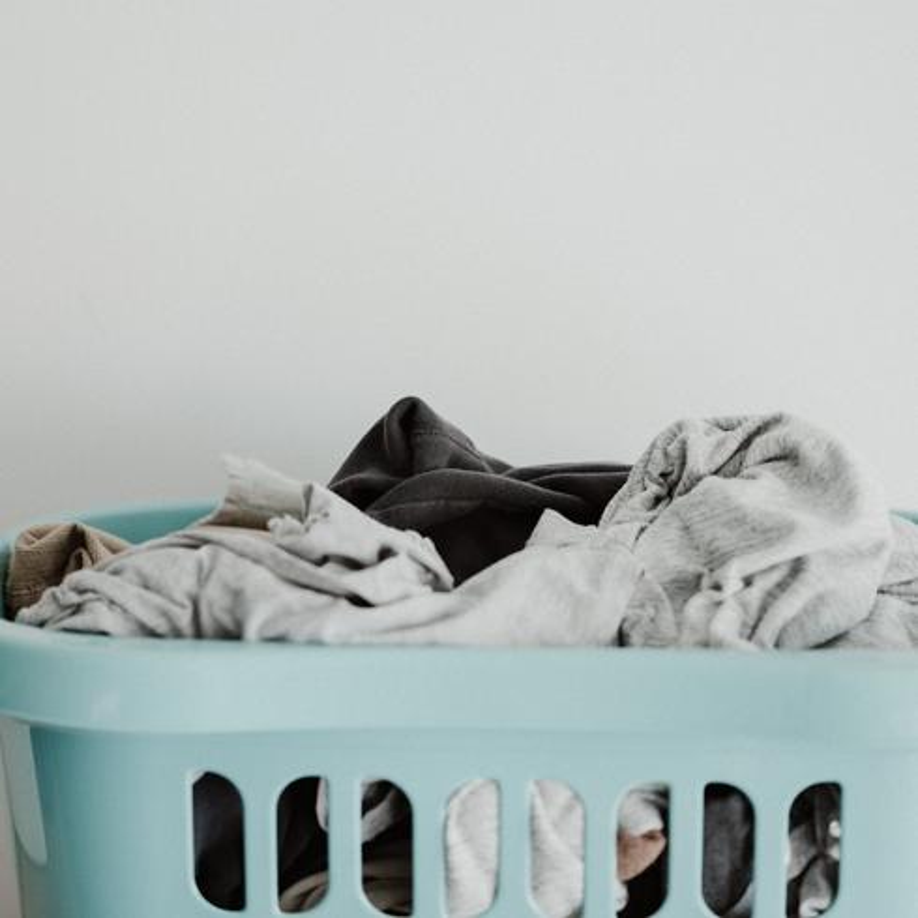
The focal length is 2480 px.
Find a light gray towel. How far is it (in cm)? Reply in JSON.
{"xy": [754, 531], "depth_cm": 148.9}
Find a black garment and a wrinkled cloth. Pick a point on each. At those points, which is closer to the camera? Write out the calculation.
Black garment: at (461, 488), depth ≈ 163.1 cm
Wrinkled cloth: at (345, 579), depth ≈ 139.6 cm
Compare the depths: 139.6 < 163.1
Closer: wrinkled cloth
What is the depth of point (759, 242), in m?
1.98
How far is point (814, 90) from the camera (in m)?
1.98
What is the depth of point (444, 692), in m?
1.34
